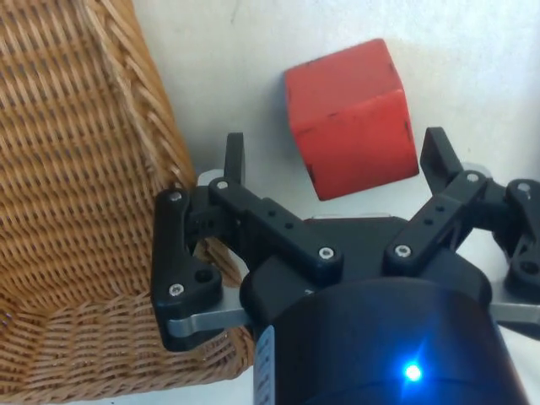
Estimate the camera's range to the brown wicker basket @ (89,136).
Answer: 0.258 m.
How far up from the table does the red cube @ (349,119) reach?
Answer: 0.049 m.
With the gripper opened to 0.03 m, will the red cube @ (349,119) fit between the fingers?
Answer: No.
